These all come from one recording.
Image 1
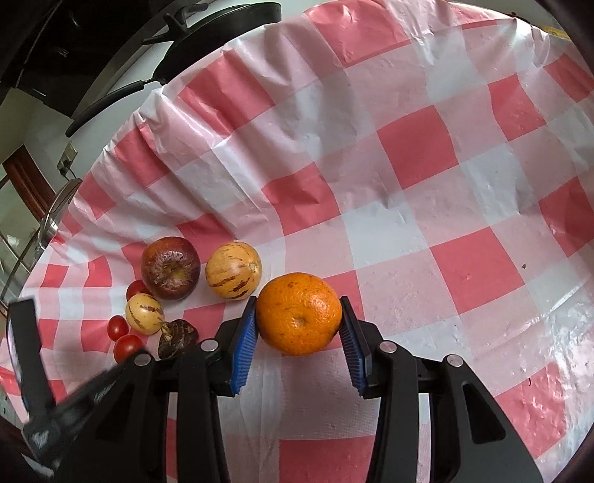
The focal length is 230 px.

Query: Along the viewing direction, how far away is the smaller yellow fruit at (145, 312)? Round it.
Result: 0.18 m
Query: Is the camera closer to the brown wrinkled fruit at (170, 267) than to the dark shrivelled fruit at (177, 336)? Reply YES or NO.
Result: NO
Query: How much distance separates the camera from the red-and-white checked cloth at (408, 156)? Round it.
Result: 0.15 m
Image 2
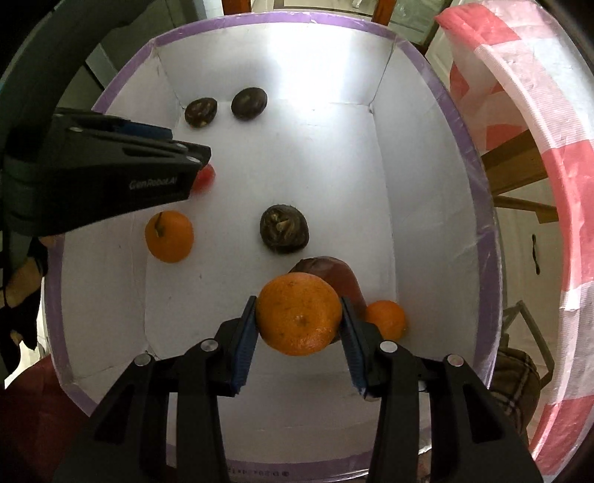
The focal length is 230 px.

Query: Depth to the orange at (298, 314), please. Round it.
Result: 0.09 m
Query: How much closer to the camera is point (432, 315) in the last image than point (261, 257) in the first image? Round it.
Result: 0.07 m
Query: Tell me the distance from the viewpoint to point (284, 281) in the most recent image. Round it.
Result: 0.10 m
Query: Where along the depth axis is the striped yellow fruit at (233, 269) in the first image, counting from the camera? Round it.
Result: 0.16 m
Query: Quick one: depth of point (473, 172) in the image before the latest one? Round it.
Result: 0.13 m
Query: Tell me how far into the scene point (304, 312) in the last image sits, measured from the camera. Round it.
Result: 0.09 m
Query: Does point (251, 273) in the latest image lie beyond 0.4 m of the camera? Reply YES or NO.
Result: NO
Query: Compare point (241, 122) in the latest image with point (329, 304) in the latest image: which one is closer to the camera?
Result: point (329, 304) in the latest image
